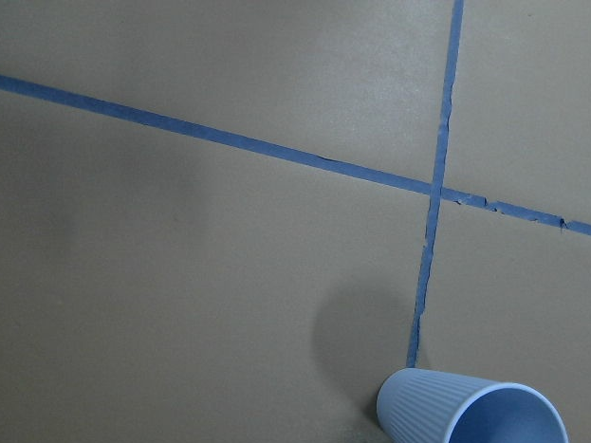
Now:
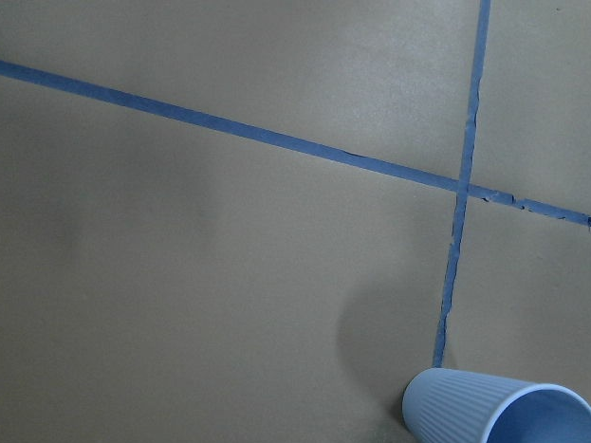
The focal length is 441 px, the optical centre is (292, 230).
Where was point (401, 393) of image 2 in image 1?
[376, 393]
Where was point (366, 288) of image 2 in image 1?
[341, 291]
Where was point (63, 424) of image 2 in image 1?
[38, 427]
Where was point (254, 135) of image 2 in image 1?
[229, 140]
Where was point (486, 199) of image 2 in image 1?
[458, 202]
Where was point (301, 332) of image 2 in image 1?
[276, 334]
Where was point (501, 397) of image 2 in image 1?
[464, 396]
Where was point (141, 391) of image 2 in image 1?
[117, 394]
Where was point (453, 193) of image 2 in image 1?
[427, 197]
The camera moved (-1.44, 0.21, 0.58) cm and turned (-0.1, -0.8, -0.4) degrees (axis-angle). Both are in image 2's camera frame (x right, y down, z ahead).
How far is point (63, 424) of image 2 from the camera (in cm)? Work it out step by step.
In image 1: (38, 427)
Lens distortion: small
Without the rotation = (38, 427) rotated by (0.1, 0.8, 0.4) degrees = (45, 423)
Disparity in x = 45 - 63 = -18 px
Pixels from centre = 45 - 292 = -247 px
Depth = (focal length * move right - pixels from centre * move ahead) / disparity = (441 * (-1.44) - (-247) * 0.58) / (-18) = (-635.04 - (-143.26)) / (-18) = -491.78 / (-18) = 27.3 cm
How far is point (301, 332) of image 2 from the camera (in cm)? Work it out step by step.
In image 1: (276, 334)
Lens distortion: small
Without the rotation = (276, 334) rotated by (0.1, 0.8, 0.4) degrees = (281, 333)
Disparity in x = 281 - 301 = -20 px
Pixels from centre = 281 - 292 = -11 px
Depth = (focal length * move right - pixels from centre * move ahead) / disparity = (441 * (-1.44) - (-11) * 0.58) / (-20) = (-635.04 - (-6.38)) / (-20) = -628.66 / (-20) = 31.4 cm
